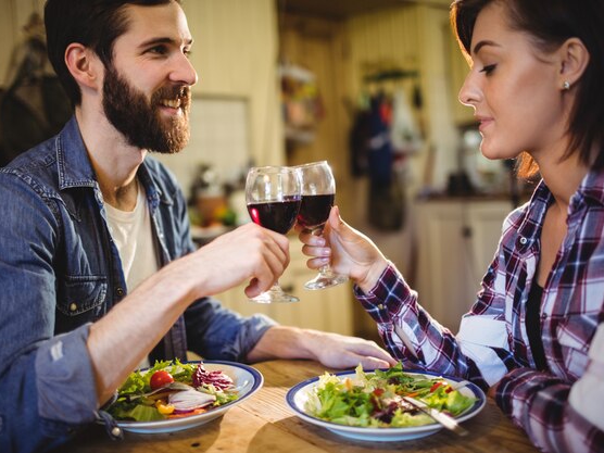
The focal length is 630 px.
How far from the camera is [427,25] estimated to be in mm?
5650

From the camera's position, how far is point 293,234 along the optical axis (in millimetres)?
4059

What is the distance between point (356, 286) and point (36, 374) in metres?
0.72

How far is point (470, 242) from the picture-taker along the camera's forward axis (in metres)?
4.87

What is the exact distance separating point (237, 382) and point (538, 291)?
629 millimetres

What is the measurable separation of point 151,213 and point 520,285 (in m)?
0.99

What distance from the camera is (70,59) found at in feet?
5.21

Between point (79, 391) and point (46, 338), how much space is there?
0.15 meters

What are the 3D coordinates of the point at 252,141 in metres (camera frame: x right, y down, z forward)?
(-0.36, -0.61, 4.57)

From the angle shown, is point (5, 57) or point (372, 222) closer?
point (5, 57)

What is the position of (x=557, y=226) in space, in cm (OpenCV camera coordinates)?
(53, 0, 130)

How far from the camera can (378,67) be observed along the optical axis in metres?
5.85

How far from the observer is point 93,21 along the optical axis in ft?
5.07

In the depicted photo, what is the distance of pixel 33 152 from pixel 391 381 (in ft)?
3.11

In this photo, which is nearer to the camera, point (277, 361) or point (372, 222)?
point (277, 361)

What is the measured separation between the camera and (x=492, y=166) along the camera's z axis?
5.44 metres

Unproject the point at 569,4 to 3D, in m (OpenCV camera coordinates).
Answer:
(0.47, -0.39, 1.12)

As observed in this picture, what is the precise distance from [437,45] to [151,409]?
5249mm

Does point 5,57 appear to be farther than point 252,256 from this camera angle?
Yes

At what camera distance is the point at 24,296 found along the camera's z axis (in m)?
1.11

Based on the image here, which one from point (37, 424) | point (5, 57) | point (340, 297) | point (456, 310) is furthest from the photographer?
point (456, 310)

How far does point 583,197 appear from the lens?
109 centimetres

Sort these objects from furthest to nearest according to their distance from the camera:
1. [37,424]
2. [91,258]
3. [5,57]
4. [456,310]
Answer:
[456,310] → [5,57] → [91,258] → [37,424]
